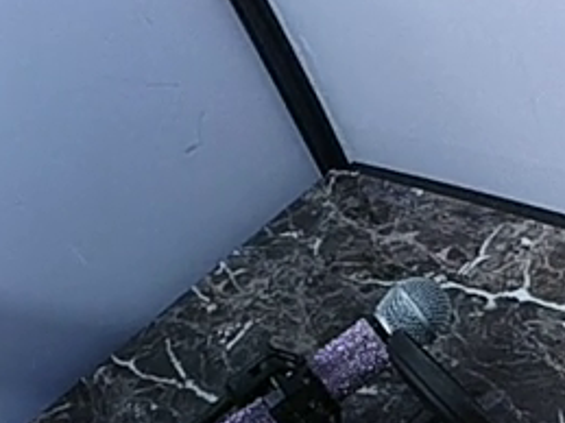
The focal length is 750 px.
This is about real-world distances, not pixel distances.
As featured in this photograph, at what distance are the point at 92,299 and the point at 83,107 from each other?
0.714 ft

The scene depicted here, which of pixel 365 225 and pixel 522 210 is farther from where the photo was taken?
pixel 365 225

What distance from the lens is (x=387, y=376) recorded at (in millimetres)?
587

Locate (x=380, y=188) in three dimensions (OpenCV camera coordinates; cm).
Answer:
(10.9, -2.6, 82.8)

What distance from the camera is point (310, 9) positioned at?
79.9 centimetres

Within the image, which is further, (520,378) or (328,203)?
(328,203)

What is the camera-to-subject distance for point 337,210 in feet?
2.718

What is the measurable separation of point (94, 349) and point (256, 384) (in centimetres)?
42.1

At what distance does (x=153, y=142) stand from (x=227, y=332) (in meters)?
0.240

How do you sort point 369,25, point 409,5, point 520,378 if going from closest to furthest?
point 520,378 → point 409,5 → point 369,25

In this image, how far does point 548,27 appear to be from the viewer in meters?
0.556

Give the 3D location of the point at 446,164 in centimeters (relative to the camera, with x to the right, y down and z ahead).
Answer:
(17.5, -5.1, 79.0)

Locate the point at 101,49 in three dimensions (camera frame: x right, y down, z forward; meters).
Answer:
(-0.192, -0.178, 0.779)

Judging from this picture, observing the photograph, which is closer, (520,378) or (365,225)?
(520,378)

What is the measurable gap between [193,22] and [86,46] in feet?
0.430

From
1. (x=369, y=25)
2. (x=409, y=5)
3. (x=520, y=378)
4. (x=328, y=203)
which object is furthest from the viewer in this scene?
(x=328, y=203)

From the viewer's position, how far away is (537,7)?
21.80 inches

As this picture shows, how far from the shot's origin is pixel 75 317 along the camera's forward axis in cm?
81.7

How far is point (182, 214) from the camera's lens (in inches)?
34.30

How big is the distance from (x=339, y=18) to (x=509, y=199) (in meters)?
0.254

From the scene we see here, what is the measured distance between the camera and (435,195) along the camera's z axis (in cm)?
76.8

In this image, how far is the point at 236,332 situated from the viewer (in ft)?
2.388

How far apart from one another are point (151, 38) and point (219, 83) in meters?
0.101
